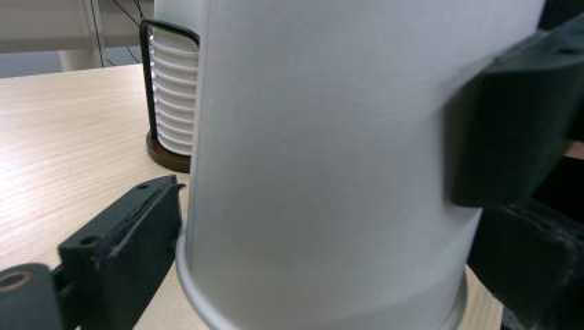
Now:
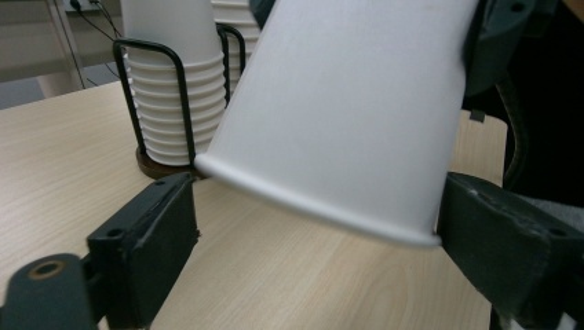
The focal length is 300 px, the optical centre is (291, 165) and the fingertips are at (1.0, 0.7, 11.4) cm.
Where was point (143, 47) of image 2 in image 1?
[171, 30]
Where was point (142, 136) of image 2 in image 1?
[155, 121]
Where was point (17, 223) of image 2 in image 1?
[17, 191]
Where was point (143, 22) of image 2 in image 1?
[174, 4]
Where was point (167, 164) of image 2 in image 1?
[176, 152]
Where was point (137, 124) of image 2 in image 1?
[152, 108]
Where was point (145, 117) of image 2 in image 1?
[161, 102]
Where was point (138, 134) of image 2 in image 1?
[152, 118]
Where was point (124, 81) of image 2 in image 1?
[146, 63]
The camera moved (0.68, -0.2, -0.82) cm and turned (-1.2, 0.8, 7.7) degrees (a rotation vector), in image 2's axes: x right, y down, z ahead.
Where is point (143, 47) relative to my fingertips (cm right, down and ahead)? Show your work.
In image 1: (171, 30)
Lens distortion: small
With the camera's turn undone = (171, 30) rotated by (1.2, -0.8, -7.7) degrees = (147, 39)
Disparity in y = 39 - 47 = -8 px, too small to triangulate
Depth ~ 23.1 cm
Right of the camera ~ -11.5 cm
Down from the camera ~ -9.2 cm
Offset = (right, down, depth) - fingertips = (-11.5, -9.2, 23.1) - (1.0, 0.7, 11.4) = (-12.5, -9.9, 11.7) cm
Is that point where the fingertips would close? no
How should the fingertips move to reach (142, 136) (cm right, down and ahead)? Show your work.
In image 1: (155, 121)
Lens distortion: small
With the camera's turn undone = (155, 121) rotated by (1.2, -0.8, -7.7) degrees = (144, 133)
Disparity in y = 133 - 136 = -3 px, too small to triangulate
Depth ~ 29.3 cm
Right of the camera ~ -14.7 cm
Down from the camera ~ -2.8 cm
Offset = (right, down, depth) - fingertips = (-14.7, -2.8, 29.3) - (1.0, 0.7, 11.4) = (-15.7, -3.5, 17.9) cm
Is that point where the fingertips would close? no
